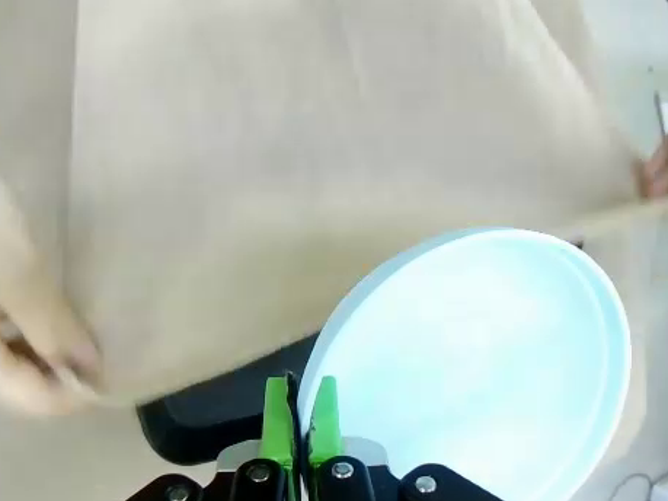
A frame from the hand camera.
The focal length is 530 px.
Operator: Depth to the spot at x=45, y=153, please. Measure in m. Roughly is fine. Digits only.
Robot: 0.35
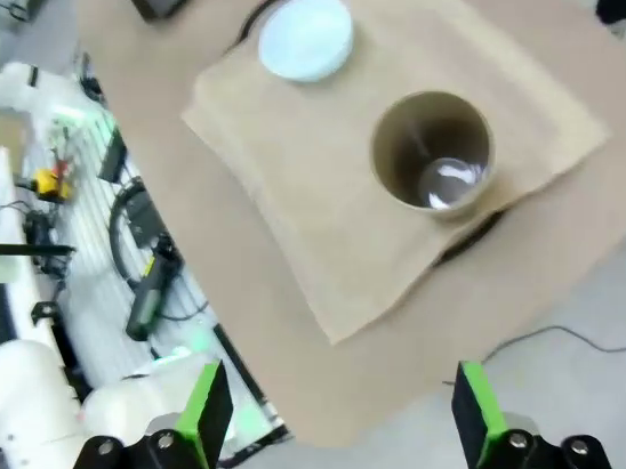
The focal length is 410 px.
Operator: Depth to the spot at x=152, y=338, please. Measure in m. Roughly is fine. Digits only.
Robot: 0.76
